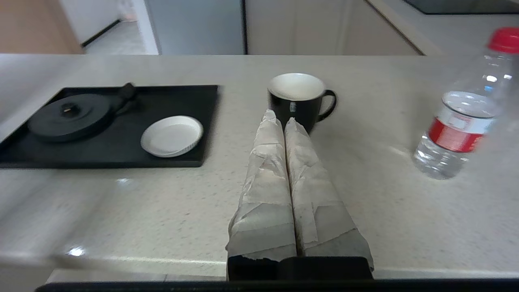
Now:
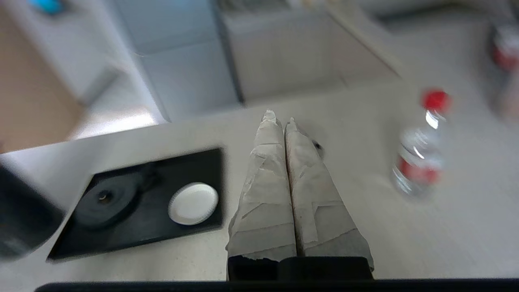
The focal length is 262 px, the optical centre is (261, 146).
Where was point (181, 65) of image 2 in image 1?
[190, 15]
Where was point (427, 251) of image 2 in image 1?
[442, 231]
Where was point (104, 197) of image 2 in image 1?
[68, 109]
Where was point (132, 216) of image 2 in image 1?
[97, 137]
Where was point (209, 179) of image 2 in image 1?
[198, 114]
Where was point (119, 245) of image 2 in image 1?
[74, 164]
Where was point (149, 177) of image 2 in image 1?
[126, 101]
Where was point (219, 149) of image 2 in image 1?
[216, 86]
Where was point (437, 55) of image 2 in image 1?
[473, 41]
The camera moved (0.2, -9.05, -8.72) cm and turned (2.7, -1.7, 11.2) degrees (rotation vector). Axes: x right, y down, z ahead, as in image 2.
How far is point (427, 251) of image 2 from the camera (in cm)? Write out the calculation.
Match in image 1: (442, 231)
Lens distortion: small
Corrected for the turn = (442, 231) rotated by (-2.7, 1.7, -11.2) degrees = (471, 208)
Disparity in x = 471 - 427 = 44 px
Pixels from centre = 471 - 261 = 210 px
Depth = (focal length * move right - pixels from centre * move ahead) / disparity = (262 * 0.2 - 210 * (-8.72)) / 44 = (52.4 - (-1831.2)) / 44 = 1883.6 / 44 = 42.8 cm
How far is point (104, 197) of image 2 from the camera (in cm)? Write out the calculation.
Match in image 1: (68, 109)
Lens distortion: small
Corrected for the turn = (68, 109) rotated by (-2.7, 1.7, -11.2) degrees = (78, 159)
Disparity in y = 159 - 197 = -38 px
Pixels from centre = 159 - 146 = 13 px
Depth = (focal length * move down - pixels from centre * move ahead) / disparity = (262 * (-9.05) - 13 * (-8.72)) / (-38) = (-2371.1 - (-113.36)) / (-38) = -2257.74 / (-38) = 59.4 cm
